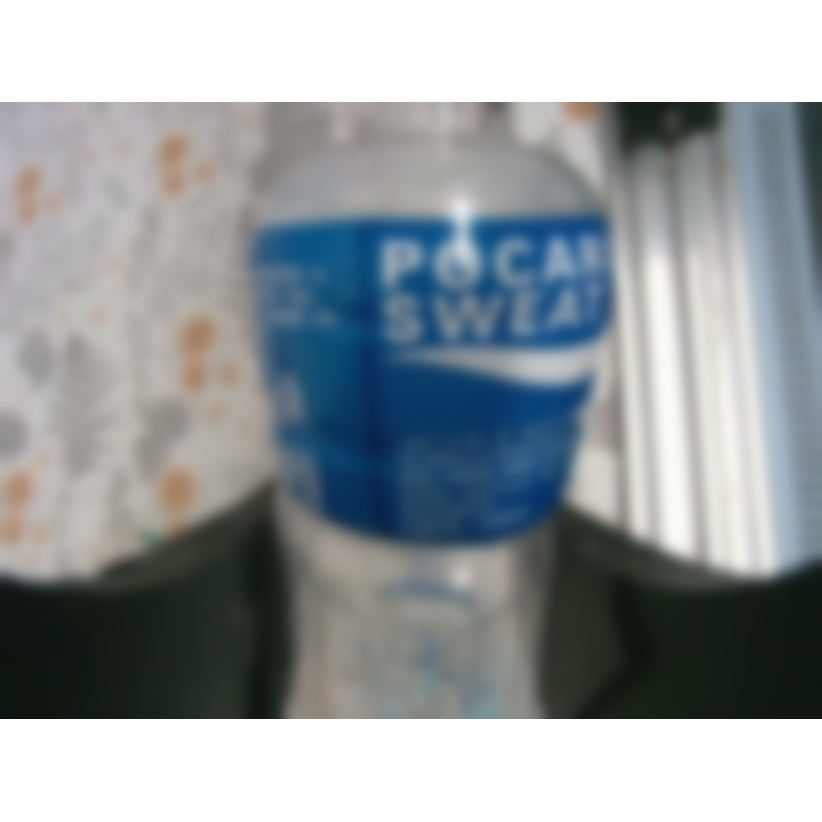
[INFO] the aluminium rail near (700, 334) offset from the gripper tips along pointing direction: 7.8 inches
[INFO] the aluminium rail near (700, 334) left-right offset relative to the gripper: 8.2 inches right
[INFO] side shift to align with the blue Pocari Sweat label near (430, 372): 0.1 inches right
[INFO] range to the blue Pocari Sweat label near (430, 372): 2.6 inches
